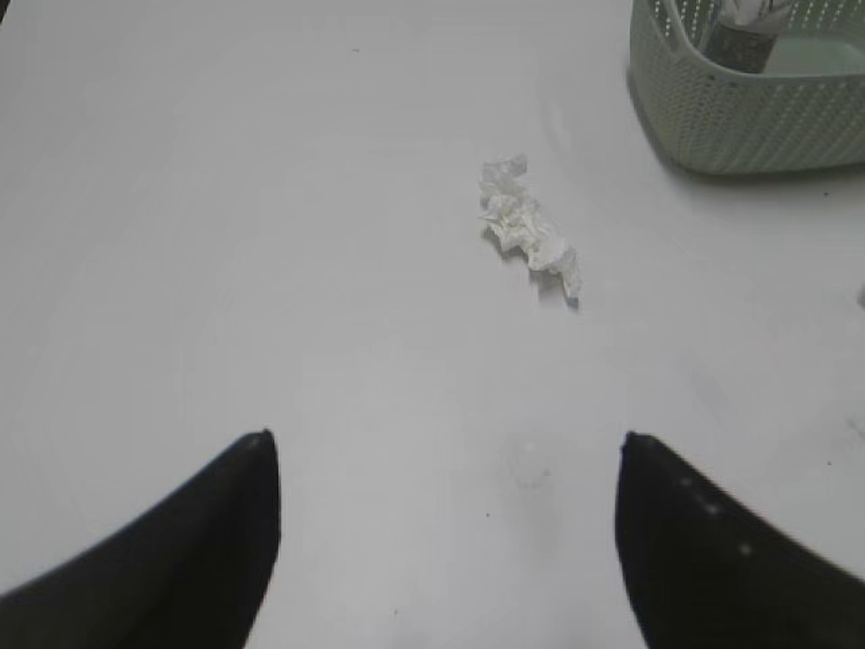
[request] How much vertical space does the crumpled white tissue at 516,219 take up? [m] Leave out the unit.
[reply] 0.041
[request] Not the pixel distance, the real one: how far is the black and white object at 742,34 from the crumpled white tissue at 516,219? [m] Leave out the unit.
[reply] 0.163
